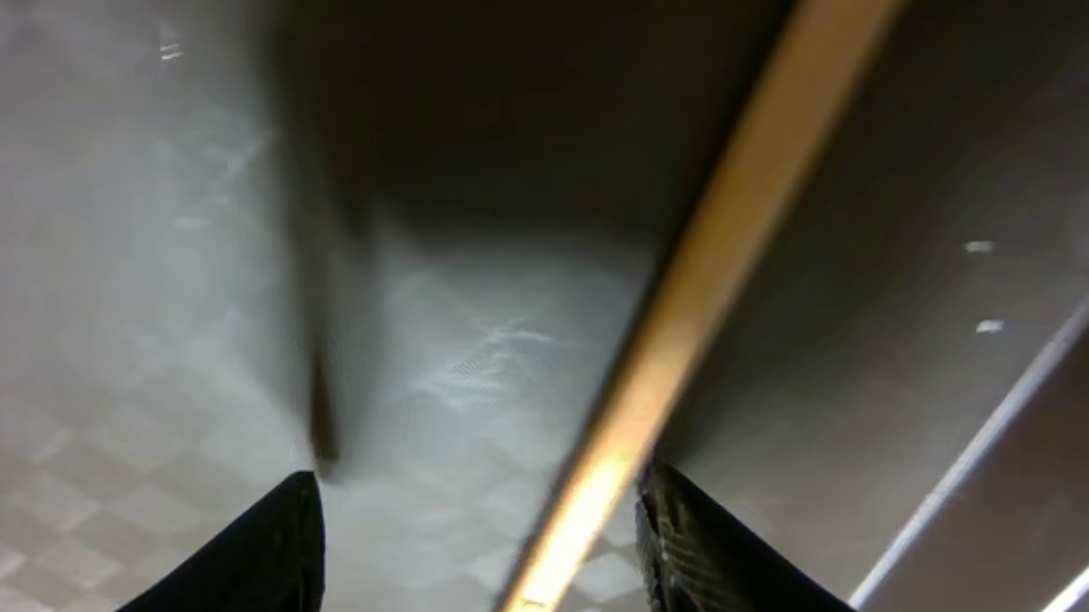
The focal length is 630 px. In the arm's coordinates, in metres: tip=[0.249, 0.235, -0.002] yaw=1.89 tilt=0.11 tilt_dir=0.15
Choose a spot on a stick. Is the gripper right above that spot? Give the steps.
Stick: at (733, 197)
Going straight down, the gripper lands at: (471, 478)
Offset right in the picture ≈ 0.031 m
Offset up in the picture ≈ 0.050 m
Picture right, in the arm's axes = (cos(yaw), sin(yaw)) = (cos(1.89), sin(1.89)) = (-0.314, 0.949)
Picture up, in the arm's axes = (-sin(yaw), cos(yaw)) = (-0.949, -0.314)
Move = offset right * picture right + offset up * picture up = 0.031 * (-0.314, 0.949) + 0.050 * (-0.949, -0.314) = (-0.057, 0.014) m
Target = tip + move = (0.249, 0.235) + (-0.057, 0.014) = (0.192, 0.249) m
Distance to move = sqrt((-0.057)^2 + 0.014^2) = 0.059 m
Lined up (within 0.02 m)? 0.059 >= 0.02, so no
